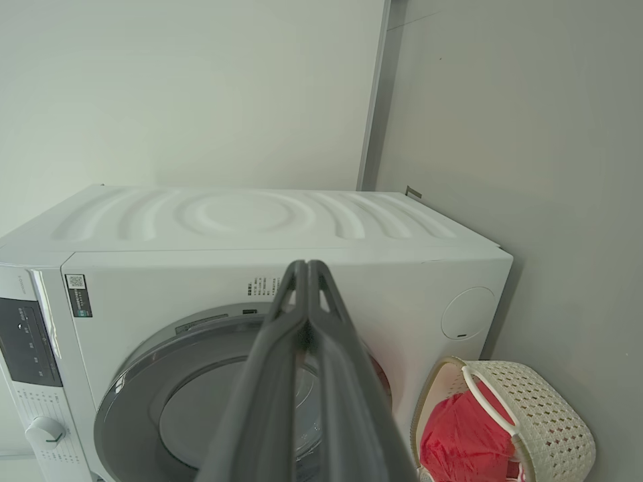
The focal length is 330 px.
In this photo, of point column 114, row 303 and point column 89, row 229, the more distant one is point column 89, row 229.
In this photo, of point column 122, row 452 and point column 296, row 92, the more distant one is point column 296, row 92.
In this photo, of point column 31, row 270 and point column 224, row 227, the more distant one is point column 224, row 227.
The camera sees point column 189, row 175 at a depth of 97.1cm.
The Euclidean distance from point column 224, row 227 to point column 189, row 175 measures 48.7cm.
